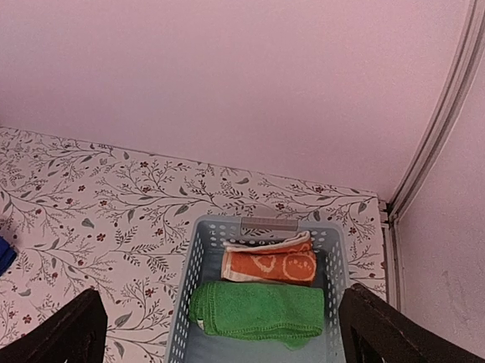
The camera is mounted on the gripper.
the green cloth located at column 252, row 312 distance along gripper axis - 14.0 cm.
the green cloth located at column 252, row 312 in-plane fingertip correction - Right: 4.0 cm, down: 21.1 cm.
